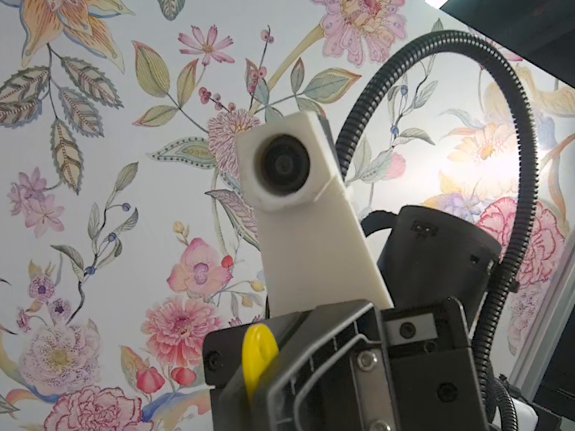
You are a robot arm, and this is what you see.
How far does the camera sit from the spot at pixel (289, 208)? Tell me briefly.
It's roughly 7.5in from the lens.
Report the point-to-point distance between the spot at pixel (261, 355) and the spot at pixel (361, 163). Tell me briefly.
Approximately 27.5in.
What's the distance to the spot at pixel (230, 184) from the camera position? Tell me briefly.
About 29.8in from the camera.
The spot at pixel (409, 11) or the spot at pixel (261, 355): which one is nearer the camera? Tell me briefly.
Should be the spot at pixel (261, 355).
